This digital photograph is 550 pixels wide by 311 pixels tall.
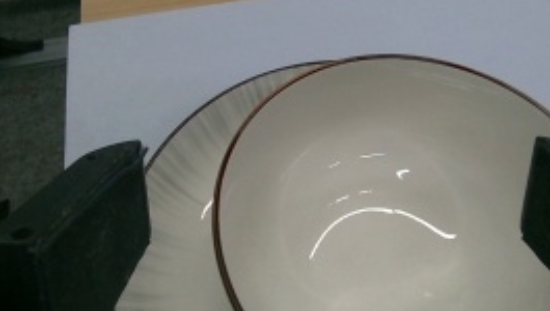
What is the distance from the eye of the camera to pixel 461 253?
18.6 cm

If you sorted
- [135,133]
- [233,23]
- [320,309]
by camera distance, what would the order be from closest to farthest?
[320,309]
[135,133]
[233,23]

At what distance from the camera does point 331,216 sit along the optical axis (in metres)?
0.198

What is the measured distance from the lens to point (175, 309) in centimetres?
16.8

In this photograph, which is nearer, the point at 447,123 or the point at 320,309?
the point at 320,309

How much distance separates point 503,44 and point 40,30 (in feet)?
3.986

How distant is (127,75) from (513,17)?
0.782 ft

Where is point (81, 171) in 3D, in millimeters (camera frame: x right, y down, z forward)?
(-35, 3, 83)

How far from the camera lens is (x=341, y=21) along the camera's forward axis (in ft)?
0.899

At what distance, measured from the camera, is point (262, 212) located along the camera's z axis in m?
0.195

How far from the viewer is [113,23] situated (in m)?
0.273

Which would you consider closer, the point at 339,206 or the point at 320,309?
the point at 320,309

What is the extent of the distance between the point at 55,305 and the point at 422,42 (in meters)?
0.249

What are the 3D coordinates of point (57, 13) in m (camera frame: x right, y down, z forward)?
(-0.588, -0.385, 1.213)

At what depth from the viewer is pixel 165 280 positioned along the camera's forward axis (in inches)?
6.78

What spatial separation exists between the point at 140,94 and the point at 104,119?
0.023 meters

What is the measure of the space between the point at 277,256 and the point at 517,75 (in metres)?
0.173

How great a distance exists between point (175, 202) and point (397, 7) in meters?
0.191

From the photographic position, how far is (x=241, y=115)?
0.206 metres

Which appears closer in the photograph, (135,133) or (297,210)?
(297,210)

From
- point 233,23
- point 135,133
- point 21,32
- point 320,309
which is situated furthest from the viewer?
point 21,32

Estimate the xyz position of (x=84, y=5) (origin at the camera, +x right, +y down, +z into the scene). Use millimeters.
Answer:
(-134, -106, 316)

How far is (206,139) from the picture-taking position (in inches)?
7.74
